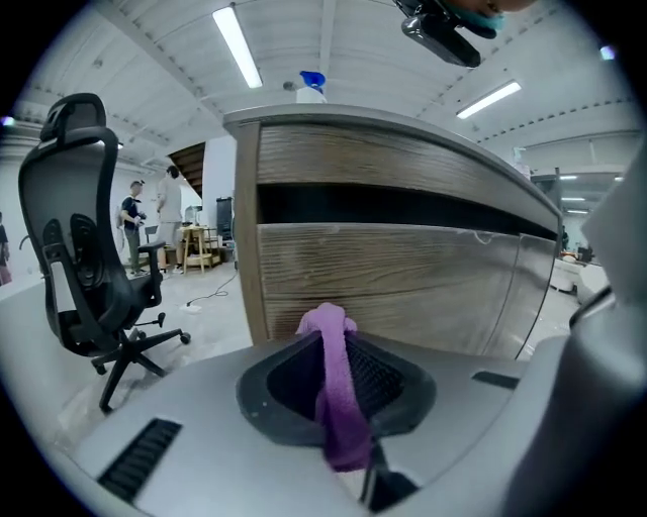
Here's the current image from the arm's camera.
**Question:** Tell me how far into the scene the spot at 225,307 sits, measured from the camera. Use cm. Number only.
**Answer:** 113.1

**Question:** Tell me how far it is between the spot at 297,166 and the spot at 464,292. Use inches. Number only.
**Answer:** 8.6

